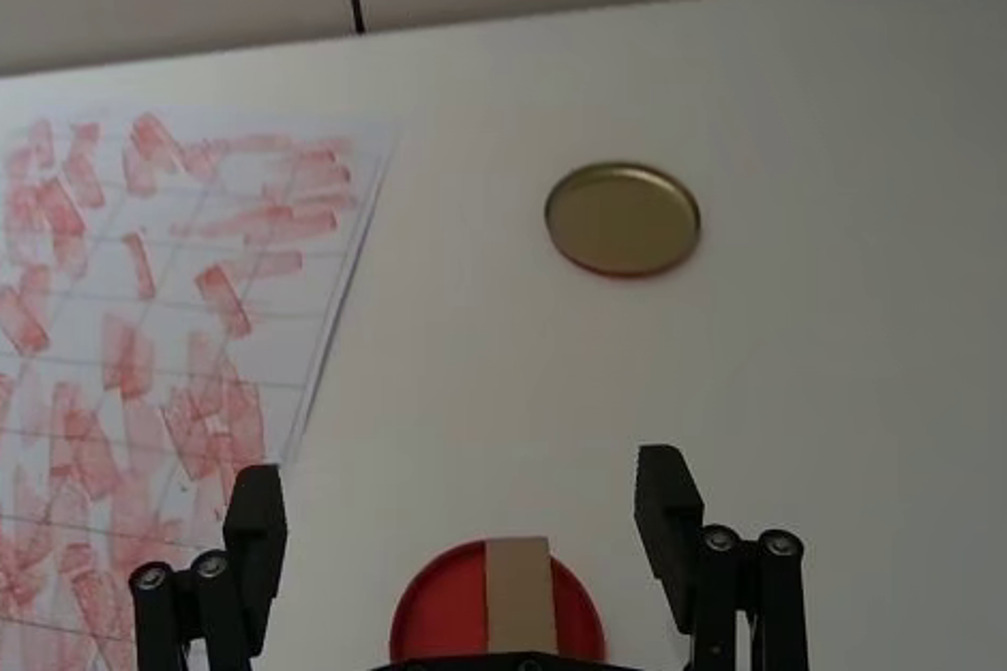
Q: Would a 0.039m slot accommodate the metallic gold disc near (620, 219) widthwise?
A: no
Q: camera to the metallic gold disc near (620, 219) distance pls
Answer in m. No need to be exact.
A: It's 0.35m away.
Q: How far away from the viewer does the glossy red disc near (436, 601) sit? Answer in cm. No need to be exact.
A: It's roughly 26cm from the lens.
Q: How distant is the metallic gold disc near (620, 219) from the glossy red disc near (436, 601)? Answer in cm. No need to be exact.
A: 17cm
